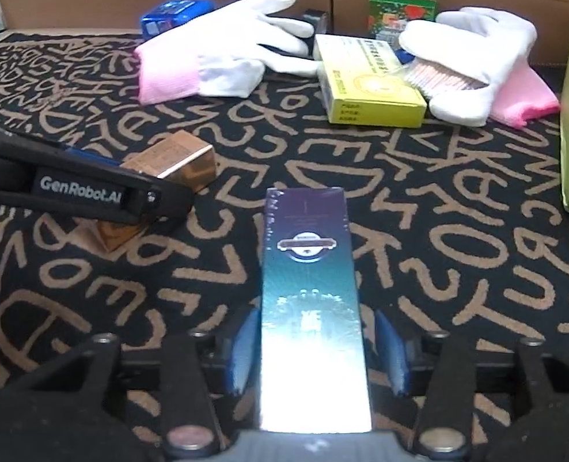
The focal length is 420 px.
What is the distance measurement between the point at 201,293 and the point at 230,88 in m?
0.18

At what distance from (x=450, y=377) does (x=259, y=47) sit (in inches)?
12.33

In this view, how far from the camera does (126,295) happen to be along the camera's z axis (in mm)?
191

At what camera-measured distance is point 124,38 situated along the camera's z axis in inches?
17.80

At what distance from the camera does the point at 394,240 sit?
209 mm

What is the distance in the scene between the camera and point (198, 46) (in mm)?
325

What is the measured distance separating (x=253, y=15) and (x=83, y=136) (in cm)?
17.2

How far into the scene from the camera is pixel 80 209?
14.0 cm

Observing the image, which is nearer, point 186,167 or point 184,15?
point 186,167

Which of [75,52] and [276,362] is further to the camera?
[75,52]

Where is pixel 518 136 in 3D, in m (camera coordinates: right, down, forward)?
(0.166, -0.067, 0.267)

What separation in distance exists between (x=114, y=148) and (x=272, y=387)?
0.23 m

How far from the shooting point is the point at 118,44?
438 mm

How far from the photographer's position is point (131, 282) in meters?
0.20

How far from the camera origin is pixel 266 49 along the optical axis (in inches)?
13.19

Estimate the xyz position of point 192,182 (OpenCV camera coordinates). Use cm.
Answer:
(-5.2, -2.7, 23.6)

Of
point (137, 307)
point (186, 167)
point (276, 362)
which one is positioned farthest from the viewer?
point (186, 167)

